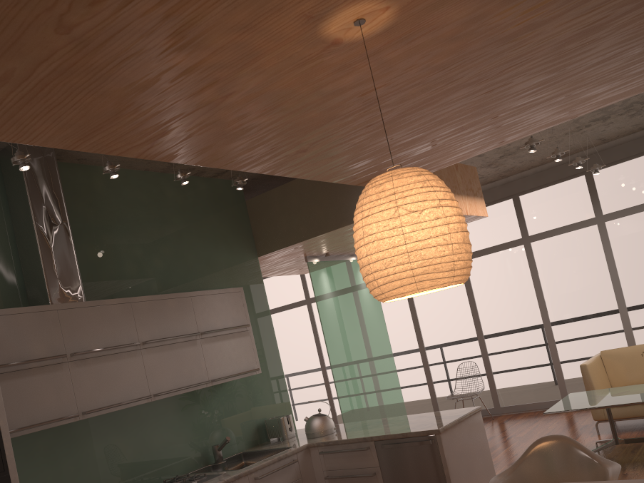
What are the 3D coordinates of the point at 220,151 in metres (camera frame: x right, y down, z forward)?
(-0.55, -0.48, 3.47)

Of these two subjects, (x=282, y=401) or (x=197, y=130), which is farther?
(x=282, y=401)

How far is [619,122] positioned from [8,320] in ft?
22.3

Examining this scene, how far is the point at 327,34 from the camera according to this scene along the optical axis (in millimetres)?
2463

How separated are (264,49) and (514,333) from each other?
763cm

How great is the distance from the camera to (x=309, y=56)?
2601 millimetres

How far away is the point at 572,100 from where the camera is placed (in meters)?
4.05

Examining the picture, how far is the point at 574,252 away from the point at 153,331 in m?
6.30

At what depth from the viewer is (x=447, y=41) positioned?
277cm

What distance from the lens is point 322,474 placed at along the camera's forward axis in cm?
487

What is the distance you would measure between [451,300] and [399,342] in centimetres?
118

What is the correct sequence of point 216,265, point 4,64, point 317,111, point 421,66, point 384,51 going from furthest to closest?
point 216,265
point 317,111
point 421,66
point 384,51
point 4,64

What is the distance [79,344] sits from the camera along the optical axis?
400 centimetres

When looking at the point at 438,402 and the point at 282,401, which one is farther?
the point at 438,402

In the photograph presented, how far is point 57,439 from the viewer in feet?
13.4

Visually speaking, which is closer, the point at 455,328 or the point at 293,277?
the point at 455,328

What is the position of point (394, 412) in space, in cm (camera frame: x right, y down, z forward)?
(87, 205, 742)

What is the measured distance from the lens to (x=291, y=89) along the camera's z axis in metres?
2.88

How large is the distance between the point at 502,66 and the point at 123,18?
1900mm

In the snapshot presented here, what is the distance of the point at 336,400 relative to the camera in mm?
11021

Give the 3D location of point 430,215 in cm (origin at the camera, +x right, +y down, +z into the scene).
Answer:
(36, -9, 211)

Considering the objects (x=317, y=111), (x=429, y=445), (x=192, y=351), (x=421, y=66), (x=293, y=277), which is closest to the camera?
(x=421, y=66)

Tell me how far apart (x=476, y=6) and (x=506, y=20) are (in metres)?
0.24
